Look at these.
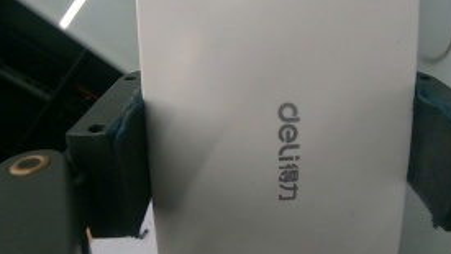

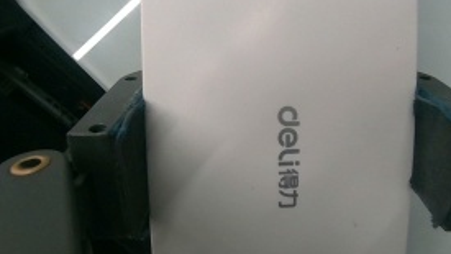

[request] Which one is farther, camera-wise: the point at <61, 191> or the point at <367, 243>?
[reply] The point at <367, 243>.
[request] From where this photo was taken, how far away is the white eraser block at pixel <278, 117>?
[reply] About 3.5 inches.
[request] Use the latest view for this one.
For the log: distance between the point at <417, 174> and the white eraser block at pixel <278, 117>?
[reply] About 1.5 inches.
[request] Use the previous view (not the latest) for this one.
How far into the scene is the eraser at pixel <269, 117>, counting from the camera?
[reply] About 3.5 inches.
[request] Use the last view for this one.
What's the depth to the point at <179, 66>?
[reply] About 3.5 inches.
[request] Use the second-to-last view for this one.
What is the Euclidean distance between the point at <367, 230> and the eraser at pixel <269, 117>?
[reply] About 1.6 inches.
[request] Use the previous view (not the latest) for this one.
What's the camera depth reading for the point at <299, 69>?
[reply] About 3.4 inches.
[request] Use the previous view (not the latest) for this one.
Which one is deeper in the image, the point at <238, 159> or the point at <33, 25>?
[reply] The point at <33, 25>.
